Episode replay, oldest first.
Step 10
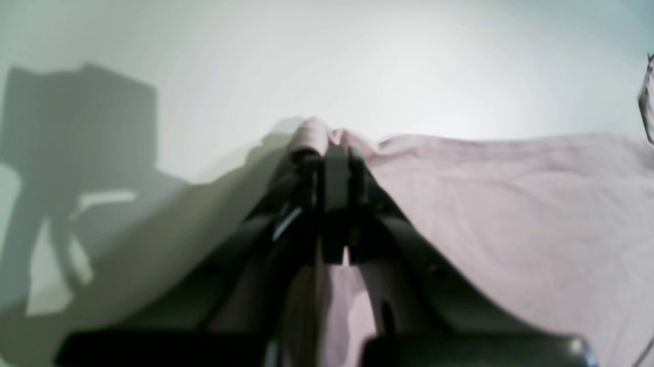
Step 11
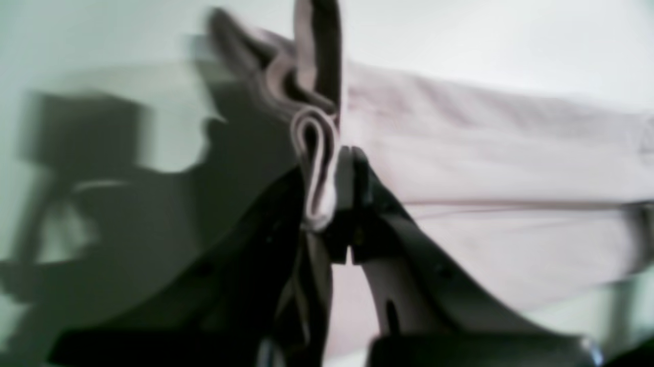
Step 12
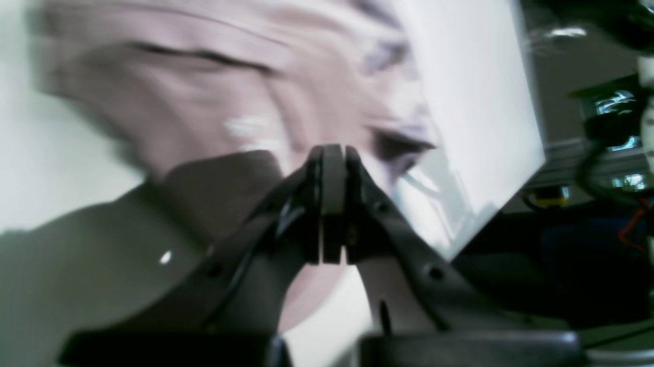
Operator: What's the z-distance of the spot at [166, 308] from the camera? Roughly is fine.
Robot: The spot at [166, 308] lies at roughly 5 cm from the camera.
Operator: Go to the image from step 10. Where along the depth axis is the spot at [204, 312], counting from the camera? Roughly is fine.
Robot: The spot at [204, 312] has a depth from the camera of 5 cm.
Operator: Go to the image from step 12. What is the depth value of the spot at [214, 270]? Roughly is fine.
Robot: Measured from the camera, the spot at [214, 270] is 6 cm away.
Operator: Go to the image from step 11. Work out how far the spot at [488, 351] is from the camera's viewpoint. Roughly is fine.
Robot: The photo places the spot at [488, 351] at a depth of 4 cm.
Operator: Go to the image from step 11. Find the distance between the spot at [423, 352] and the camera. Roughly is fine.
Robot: Looking through the camera, the spot at [423, 352] is about 4 cm away.
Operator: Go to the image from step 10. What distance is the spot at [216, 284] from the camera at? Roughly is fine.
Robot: Measured from the camera, the spot at [216, 284] is 6 cm away.
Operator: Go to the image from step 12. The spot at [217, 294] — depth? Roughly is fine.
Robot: The spot at [217, 294] lies at roughly 6 cm from the camera.
